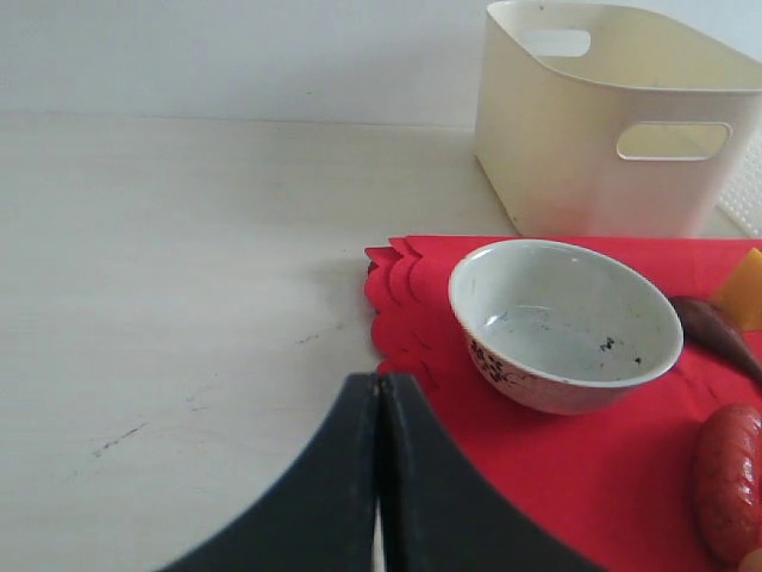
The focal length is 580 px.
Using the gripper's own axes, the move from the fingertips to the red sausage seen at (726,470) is 159 mm to the right, 115 mm down and 121 mm forward.
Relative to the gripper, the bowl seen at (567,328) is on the right.
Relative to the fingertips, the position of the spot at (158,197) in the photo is higher.
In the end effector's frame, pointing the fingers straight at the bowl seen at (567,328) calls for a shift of 117 mm to the right and 98 mm down.
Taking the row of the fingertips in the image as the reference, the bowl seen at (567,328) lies above it.
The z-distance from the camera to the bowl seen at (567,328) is 370 mm.
